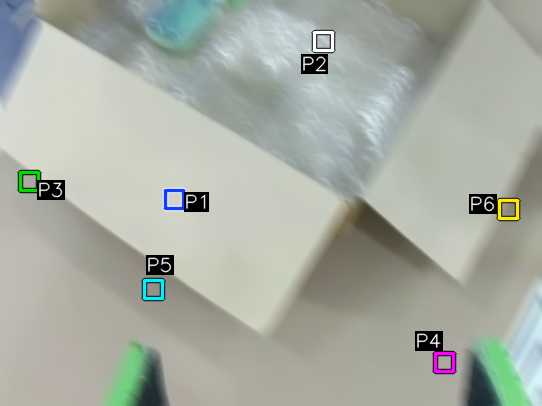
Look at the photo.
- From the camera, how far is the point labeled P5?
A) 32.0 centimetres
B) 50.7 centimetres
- B) 50.7 centimetres
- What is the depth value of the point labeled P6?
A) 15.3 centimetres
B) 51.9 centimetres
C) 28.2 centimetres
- B) 51.9 centimetres
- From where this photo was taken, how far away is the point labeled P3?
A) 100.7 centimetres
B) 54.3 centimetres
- B) 54.3 centimetres
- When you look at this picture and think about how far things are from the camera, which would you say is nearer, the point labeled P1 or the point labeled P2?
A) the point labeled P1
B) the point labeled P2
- A) the point labeled P1
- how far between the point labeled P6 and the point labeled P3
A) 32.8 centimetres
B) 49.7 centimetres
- B) 49.7 centimetres
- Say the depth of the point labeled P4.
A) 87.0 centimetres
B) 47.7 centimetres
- B) 47.7 centimetres
